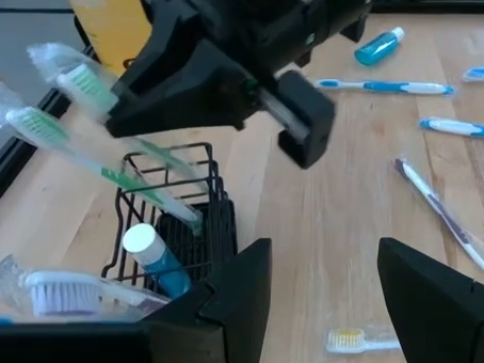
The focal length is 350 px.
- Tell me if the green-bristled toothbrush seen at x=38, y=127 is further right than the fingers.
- no
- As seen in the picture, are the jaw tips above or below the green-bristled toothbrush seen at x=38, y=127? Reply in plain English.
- In the picture, the jaw tips are below the green-bristled toothbrush seen at x=38, y=127.
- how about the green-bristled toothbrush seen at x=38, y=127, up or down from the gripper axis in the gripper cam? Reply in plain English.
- Up, in the image.
